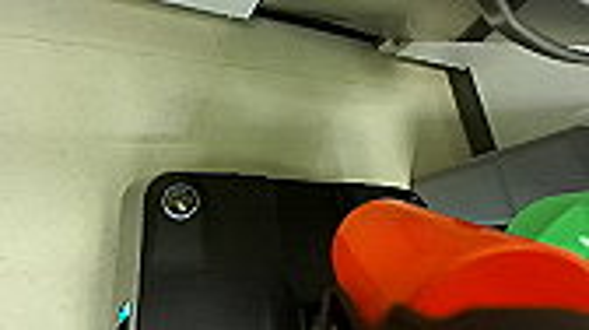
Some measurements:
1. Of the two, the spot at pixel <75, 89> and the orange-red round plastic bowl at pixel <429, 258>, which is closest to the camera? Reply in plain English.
Pretty sure it's the orange-red round plastic bowl at pixel <429, 258>.
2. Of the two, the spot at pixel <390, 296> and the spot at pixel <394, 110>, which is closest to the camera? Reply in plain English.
Pretty sure it's the spot at pixel <390, 296>.
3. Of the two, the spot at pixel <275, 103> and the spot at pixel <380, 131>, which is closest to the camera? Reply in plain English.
Pretty sure it's the spot at pixel <275, 103>.
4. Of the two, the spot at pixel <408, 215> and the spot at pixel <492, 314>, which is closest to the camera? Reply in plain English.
Pretty sure it's the spot at pixel <492, 314>.
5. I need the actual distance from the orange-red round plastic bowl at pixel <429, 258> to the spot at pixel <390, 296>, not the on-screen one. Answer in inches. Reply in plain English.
My estimate is 0.8 inches.
